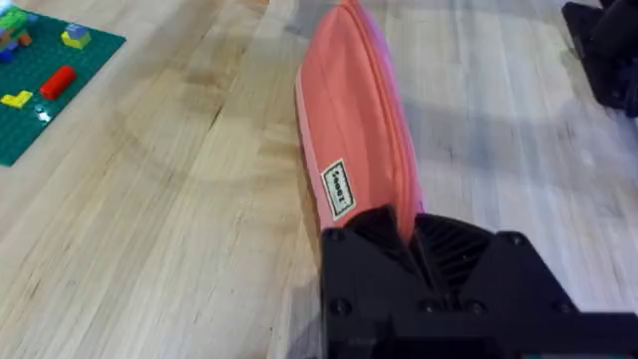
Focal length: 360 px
Say the depth of the spot at pixel (x=159, y=298). I need it in cm.
Answer:
Depth: 22.7cm.
Say the depth of the spot at pixel (x=551, y=141). I need it in cm.
Answer:
Depth: 34.2cm.
Say the depth of the spot at pixel (x=527, y=38). I need it in cm.
Answer:
Depth: 42.7cm.
Say the depth of the spot at pixel (x=507, y=87). I need it in cm.
Answer:
Depth: 37.5cm.
Say the depth of the spot at pixel (x=585, y=153). I need it in cm.
Answer:
Depth: 34.0cm.
